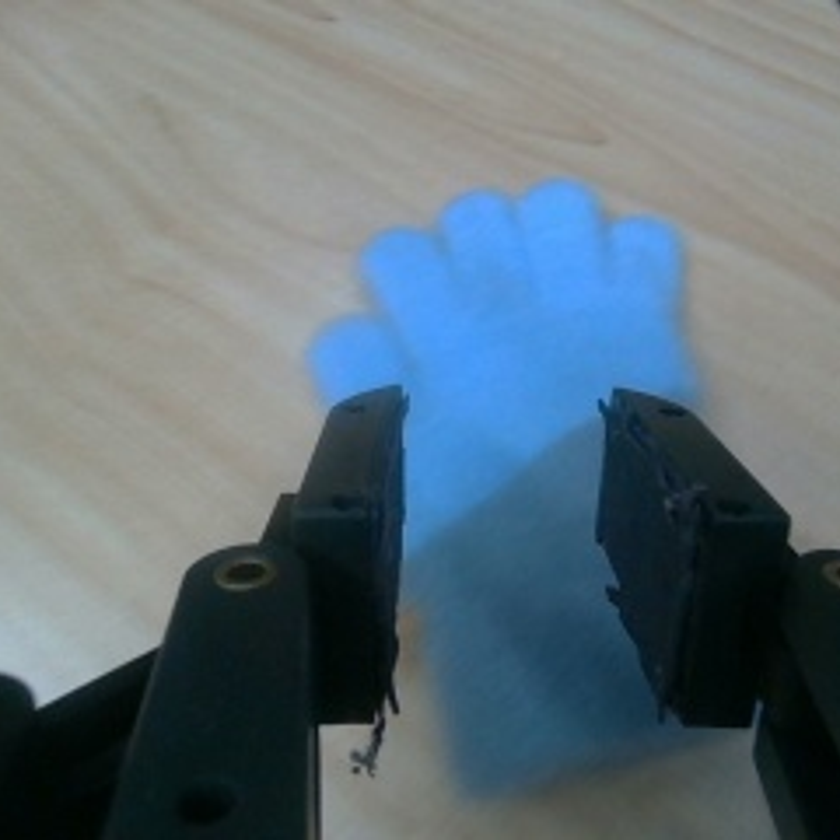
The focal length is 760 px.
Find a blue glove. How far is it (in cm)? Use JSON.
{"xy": [519, 320], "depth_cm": 17.0}
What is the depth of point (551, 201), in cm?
18.3
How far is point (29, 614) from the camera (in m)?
0.16
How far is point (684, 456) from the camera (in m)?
0.08
